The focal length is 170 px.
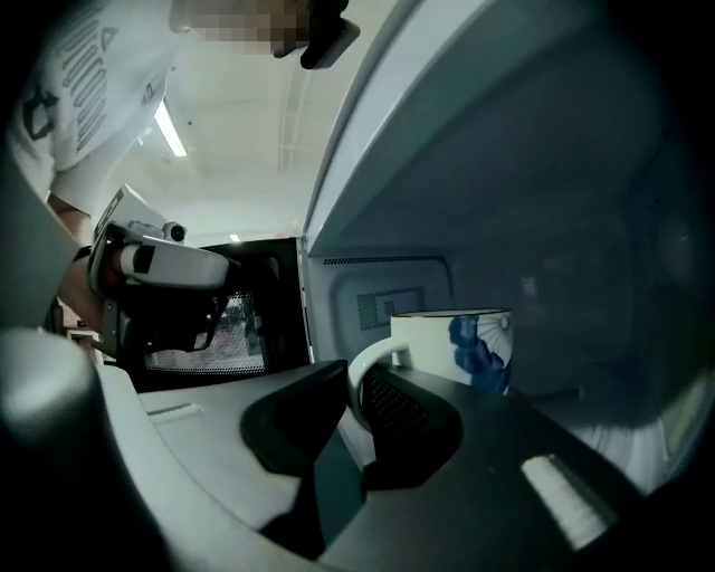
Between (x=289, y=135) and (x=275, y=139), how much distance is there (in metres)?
0.277

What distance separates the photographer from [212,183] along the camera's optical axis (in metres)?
2.437

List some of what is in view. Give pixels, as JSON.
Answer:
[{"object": "cup", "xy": [453, 346]}]

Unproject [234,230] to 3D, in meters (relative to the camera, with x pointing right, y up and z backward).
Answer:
(-2.367, 0.942, -2.731)

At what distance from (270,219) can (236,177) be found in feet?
3.833

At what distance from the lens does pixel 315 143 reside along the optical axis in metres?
2.451

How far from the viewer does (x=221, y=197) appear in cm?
255.9

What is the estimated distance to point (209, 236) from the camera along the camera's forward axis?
2.542m

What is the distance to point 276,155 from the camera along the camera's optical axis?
98.45 inches

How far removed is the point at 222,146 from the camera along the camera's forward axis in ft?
6.452

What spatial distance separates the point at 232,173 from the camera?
2557 millimetres

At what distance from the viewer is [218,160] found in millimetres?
2203

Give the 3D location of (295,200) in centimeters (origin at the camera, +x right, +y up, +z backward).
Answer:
(-126.7, 161.5, -312.5)
